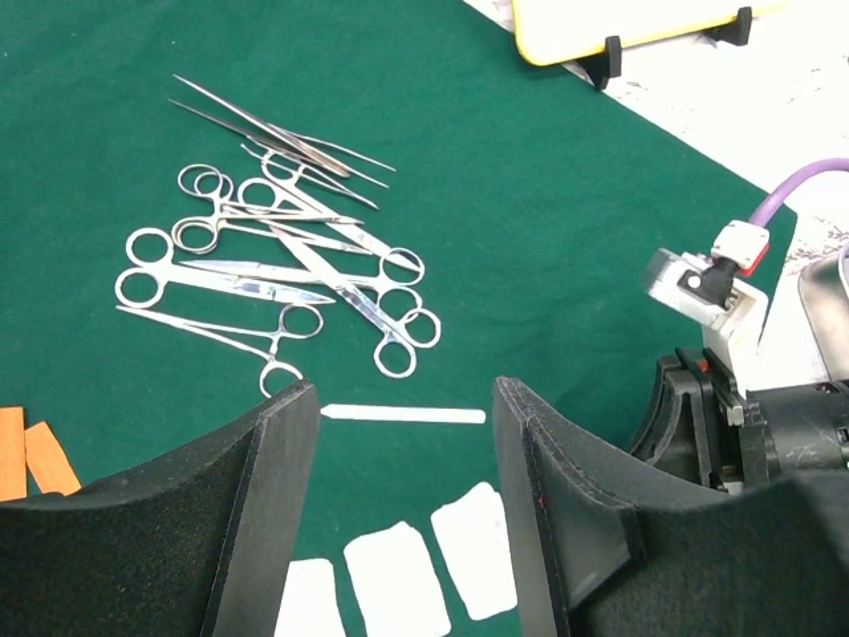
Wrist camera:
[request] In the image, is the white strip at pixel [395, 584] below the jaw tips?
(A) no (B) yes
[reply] (B) yes
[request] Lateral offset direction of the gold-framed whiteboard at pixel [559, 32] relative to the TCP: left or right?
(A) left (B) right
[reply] (B) right
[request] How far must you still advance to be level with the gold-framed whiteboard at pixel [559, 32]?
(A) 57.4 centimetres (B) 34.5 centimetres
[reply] (B) 34.5 centimetres
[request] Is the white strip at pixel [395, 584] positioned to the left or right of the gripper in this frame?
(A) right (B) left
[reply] (B) left
